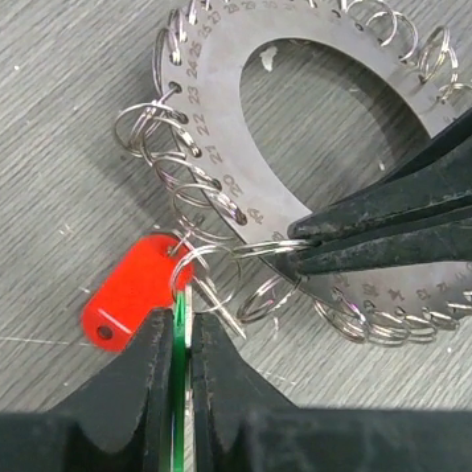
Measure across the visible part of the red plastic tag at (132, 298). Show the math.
True size: about 4.4 cm
Endpoints: (96, 344), (179, 241)
Size in pixels = sqrt((179 - 96)^2 + (344 - 241)^2) = 132 px
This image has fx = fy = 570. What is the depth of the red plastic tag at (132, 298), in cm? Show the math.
Distance from the camera = focal length * true size / size in pixels = 570 * 4.4 / 132 = 19.0 cm
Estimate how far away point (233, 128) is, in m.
0.172
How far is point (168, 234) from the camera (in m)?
0.207
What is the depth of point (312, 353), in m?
0.214
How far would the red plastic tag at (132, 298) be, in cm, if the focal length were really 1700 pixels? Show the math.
Distance from the camera = focal length * true size / size in pixels = 1700 * 4.4 / 132 = 56.7 cm
